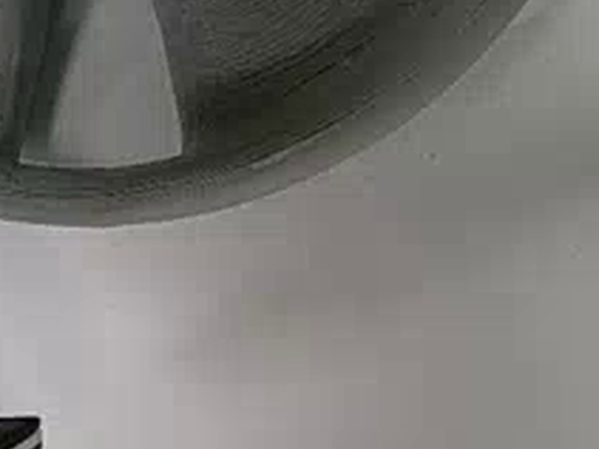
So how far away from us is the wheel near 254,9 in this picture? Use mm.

It's roughly 173 millimetres from the lens.

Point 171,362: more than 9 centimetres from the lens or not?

Yes.

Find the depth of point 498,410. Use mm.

The camera is 195 millimetres from point 498,410.

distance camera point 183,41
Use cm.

17.7 centimetres or so.

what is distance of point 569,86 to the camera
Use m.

0.184 metres or so.

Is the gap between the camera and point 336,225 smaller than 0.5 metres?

Yes.

